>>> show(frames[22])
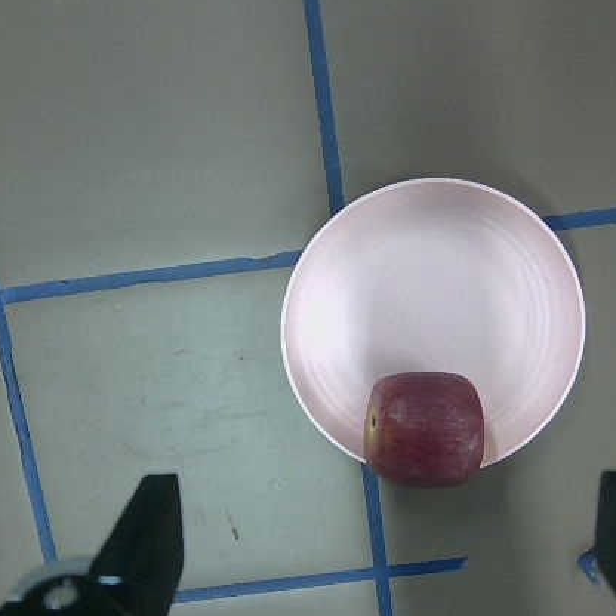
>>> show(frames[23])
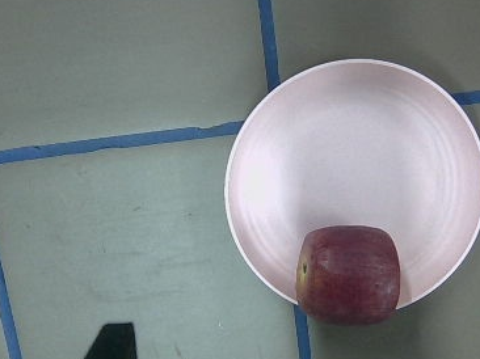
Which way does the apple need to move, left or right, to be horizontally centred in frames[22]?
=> left
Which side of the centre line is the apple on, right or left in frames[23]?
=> right
